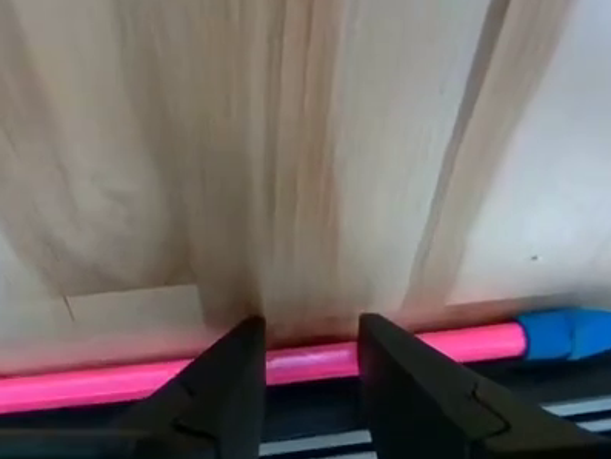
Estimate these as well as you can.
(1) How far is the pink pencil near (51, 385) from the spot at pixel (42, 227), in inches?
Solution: Around 1.7 inches, point to point.
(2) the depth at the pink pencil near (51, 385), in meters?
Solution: Depth: 0.103 meters.
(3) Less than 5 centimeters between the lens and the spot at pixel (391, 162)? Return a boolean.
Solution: False
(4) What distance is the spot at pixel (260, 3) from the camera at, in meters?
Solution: Estimated at 0.062 meters.
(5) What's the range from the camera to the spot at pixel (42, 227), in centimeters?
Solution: Approximately 7.9 centimeters.
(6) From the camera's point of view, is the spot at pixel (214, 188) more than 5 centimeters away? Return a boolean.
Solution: True
